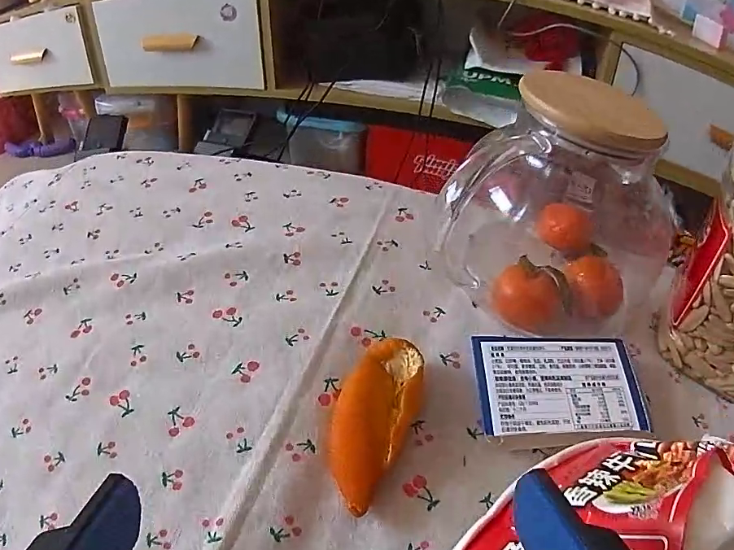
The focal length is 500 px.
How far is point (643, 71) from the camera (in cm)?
54.1
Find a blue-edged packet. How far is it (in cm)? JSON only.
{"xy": [561, 389], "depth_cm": 22.8}
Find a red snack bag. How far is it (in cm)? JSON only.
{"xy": [647, 515], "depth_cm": 11.8}
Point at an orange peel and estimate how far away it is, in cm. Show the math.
Location: (378, 425)
Opposite edges: (332, 404), (406, 441)
Span in pixels = √((406 - 332)² + (441 - 404)²) = 83 px
True span ≈ 3.7 cm
Distance from the camera = focal length · true span / span in pixels = 500 · 3.7 / 83 = 22.3 cm
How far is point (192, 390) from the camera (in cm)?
25.0
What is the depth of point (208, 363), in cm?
26.1
